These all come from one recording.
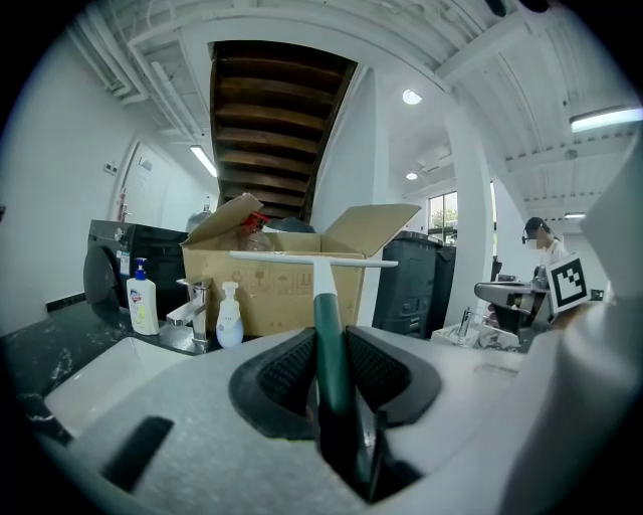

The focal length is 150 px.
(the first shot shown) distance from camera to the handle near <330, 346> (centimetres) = 9
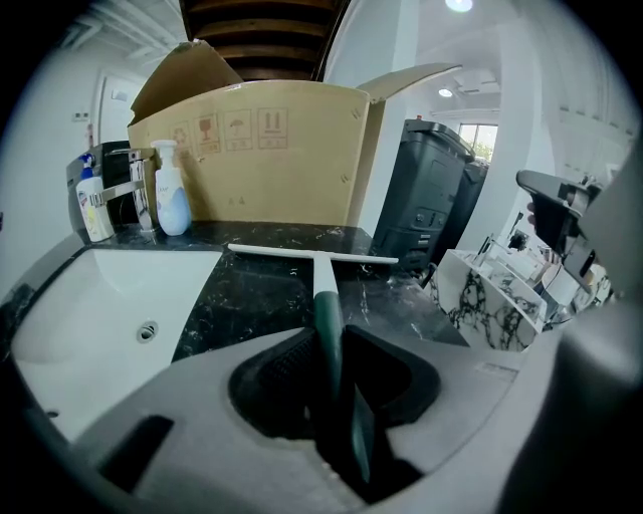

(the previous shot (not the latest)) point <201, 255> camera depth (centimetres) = 33
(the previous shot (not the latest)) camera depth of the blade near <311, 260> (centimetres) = 16
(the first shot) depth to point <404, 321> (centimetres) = 91
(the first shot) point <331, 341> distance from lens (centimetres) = 9
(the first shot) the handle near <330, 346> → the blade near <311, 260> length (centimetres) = 9
